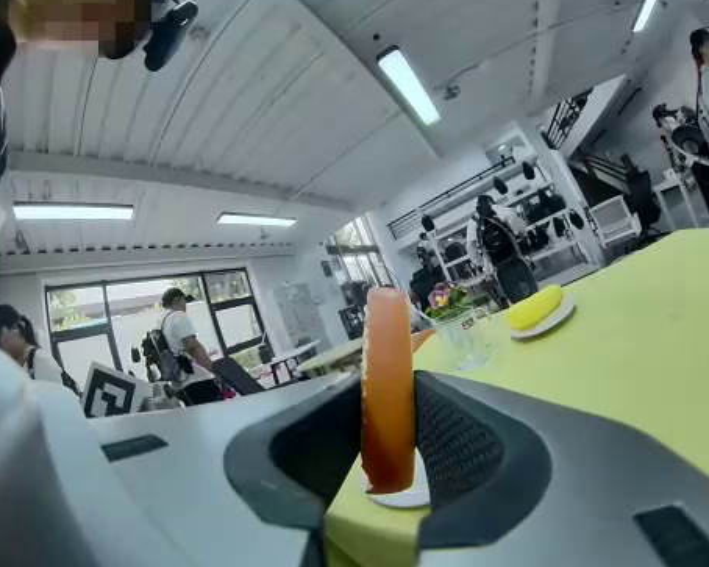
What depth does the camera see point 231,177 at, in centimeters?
257
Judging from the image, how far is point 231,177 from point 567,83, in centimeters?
503
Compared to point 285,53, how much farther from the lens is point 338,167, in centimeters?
184
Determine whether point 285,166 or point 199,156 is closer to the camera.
point 199,156
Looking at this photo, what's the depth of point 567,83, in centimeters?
192
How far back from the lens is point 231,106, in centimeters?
165
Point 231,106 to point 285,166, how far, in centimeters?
112
